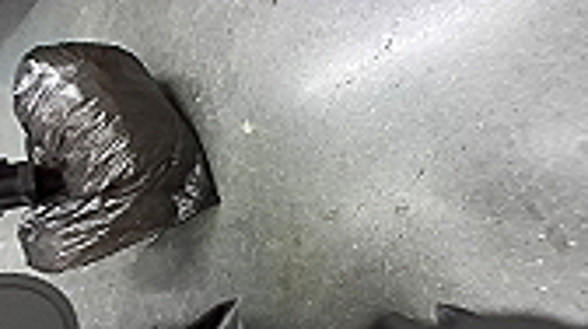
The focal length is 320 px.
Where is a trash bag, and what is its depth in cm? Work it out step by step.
Location: (99, 131)
Endpoints: (61, 42), (128, 245)
Size in pixels = sqrt((128 - 61)^2 + (245 - 42)^2) = 214 px
True size ≈ 27.6 cm
Depth = focal length * true size / size in pixels = 320 * 27.6 / 214 = 41.3 cm
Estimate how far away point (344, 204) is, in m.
0.374
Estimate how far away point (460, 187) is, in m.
0.308
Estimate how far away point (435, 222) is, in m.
0.320
